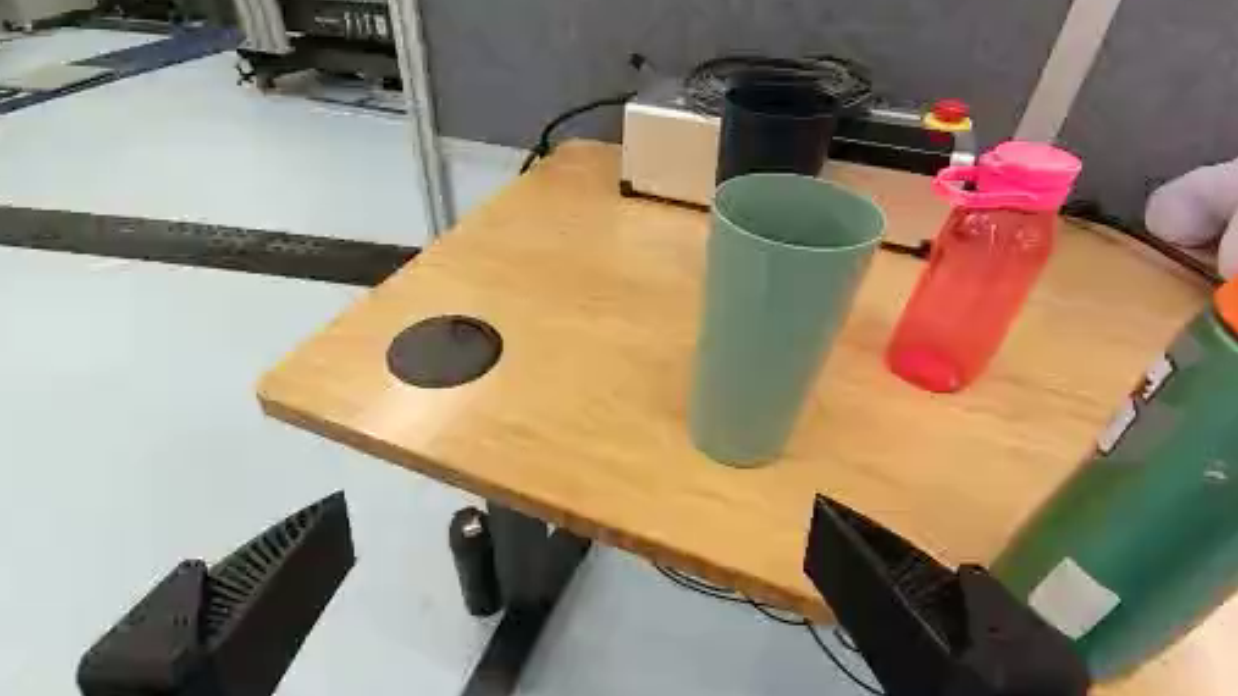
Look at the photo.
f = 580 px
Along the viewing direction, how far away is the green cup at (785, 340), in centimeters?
Depth: 30.8 centimeters.
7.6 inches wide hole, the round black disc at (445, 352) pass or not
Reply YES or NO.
YES
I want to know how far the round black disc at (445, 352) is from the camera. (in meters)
Roughly 0.474 meters.
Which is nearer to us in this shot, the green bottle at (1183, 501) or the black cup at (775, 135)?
It's the green bottle.
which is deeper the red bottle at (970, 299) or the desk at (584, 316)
The desk sits farther back.
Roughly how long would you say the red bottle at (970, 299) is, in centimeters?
17.6 centimeters or so.
